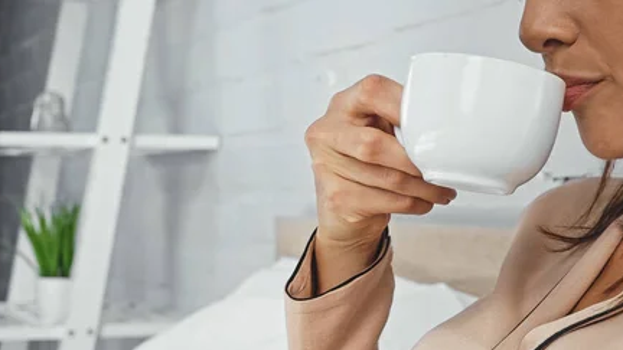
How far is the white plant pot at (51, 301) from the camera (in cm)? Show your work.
Edge pixels: (53, 277), (53, 325)
Physical size: about 9.1 cm
Size in the image = 325 - 277 = 48 px
Focal length: about 1190 px
Depth = focal length * physical size / size in the image = 1190 * 9.1 / 48 = 225.6 cm
